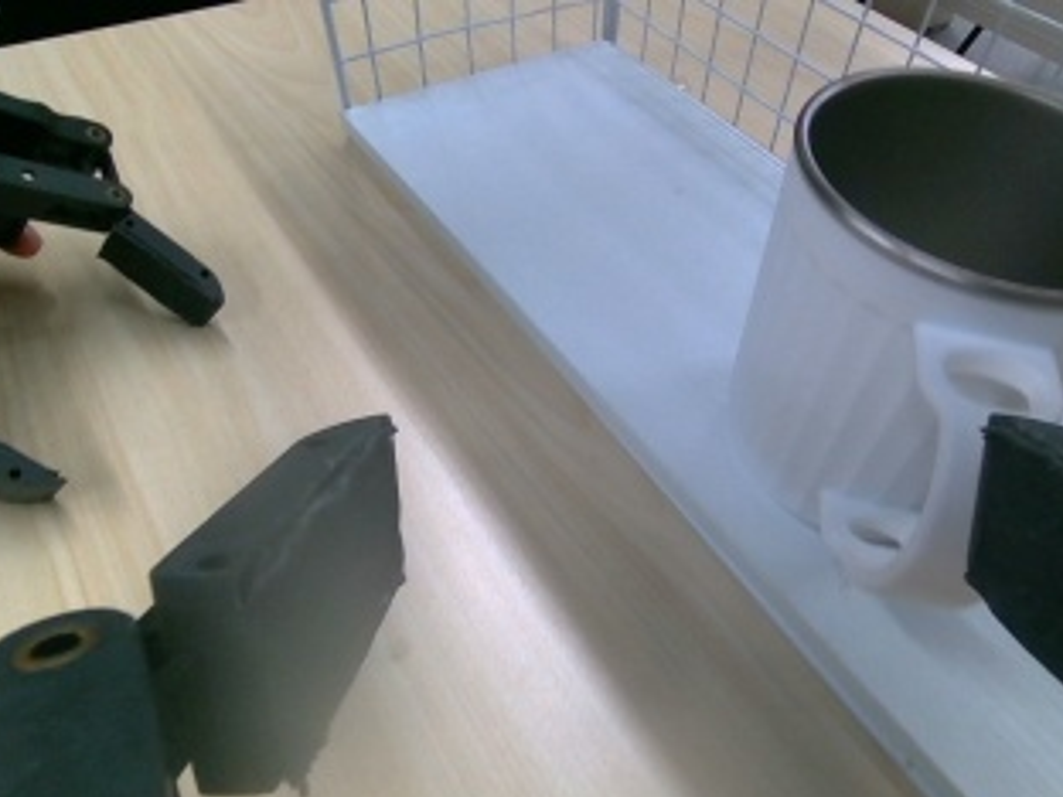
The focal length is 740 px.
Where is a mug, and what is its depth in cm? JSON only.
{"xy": [982, 240], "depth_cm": 20.8}
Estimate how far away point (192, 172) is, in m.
0.329
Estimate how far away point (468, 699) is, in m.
0.195
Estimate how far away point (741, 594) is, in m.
0.219
